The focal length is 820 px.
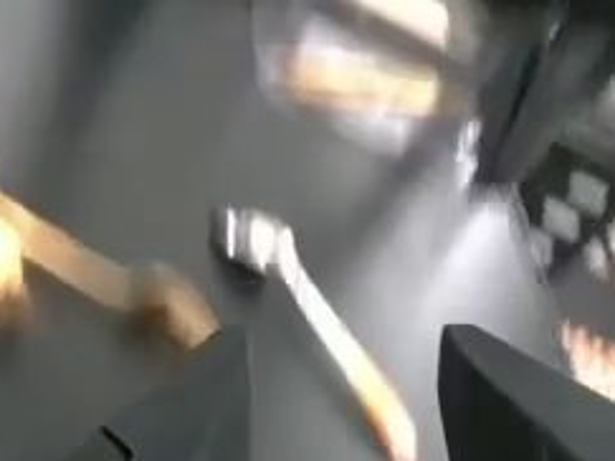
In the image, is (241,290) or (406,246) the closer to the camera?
(241,290)

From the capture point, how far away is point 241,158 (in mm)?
529

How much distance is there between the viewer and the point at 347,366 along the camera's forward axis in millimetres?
434

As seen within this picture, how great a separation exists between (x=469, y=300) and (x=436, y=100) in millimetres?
265

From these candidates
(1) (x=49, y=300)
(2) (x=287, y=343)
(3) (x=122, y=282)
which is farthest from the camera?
(2) (x=287, y=343)

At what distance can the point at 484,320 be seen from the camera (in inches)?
21.46

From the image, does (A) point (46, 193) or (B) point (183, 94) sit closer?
(A) point (46, 193)

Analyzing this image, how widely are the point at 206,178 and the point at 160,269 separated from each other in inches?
3.67

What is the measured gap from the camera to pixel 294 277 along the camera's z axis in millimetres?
467

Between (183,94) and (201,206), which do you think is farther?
(183,94)

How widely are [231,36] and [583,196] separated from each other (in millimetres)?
434

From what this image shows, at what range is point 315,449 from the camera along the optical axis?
38.6 cm

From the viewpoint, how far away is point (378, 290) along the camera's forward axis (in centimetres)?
50.5

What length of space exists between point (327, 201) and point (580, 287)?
2.351m

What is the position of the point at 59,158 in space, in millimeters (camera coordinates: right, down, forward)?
(-134, -39, 436)

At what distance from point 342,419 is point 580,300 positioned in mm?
2404

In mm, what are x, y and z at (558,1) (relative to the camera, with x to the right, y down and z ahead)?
(78, -72, 259)

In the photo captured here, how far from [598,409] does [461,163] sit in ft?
2.047

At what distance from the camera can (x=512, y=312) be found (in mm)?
570

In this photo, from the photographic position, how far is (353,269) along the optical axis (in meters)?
0.506

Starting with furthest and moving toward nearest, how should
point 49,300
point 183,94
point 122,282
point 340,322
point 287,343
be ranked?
1. point 183,94
2. point 340,322
3. point 287,343
4. point 122,282
5. point 49,300

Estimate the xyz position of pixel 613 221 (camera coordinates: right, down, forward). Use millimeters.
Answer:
(328, -10, 893)

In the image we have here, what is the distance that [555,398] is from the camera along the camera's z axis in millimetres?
83
